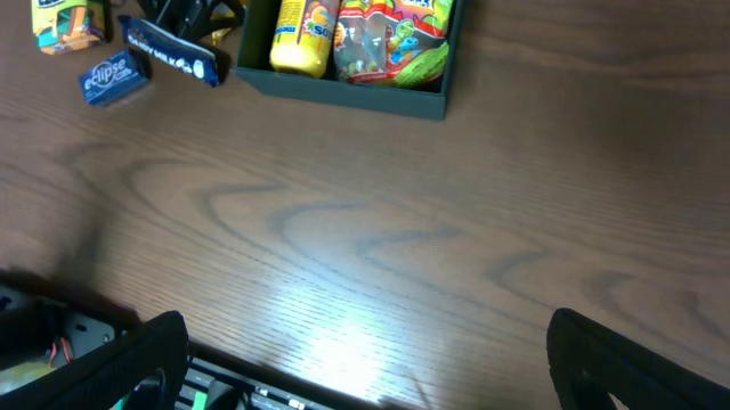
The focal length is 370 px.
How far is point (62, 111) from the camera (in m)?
0.472
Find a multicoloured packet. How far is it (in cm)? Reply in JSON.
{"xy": [391, 46], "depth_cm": 35.9}
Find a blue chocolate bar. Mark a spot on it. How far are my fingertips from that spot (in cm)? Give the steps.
Where the fingertips would meet: pixel (360, 339), depth ≈ 9.5 cm
Blue chocolate bar: pixel (118, 75), depth ≈ 43.2 cm
Forward = object depth − fingertip depth = 43.2 − 9.5 = 33.7 cm
Right of the fingertips ≈ -28.7 cm
Down from the fingertips ≈ -18.6 cm
Total distance = √(forward² + right² + down²) = √(33.7² + (-28.7)² + (-18.6)²) = 48.0 cm
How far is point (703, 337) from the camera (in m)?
0.334
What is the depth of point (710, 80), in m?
0.342
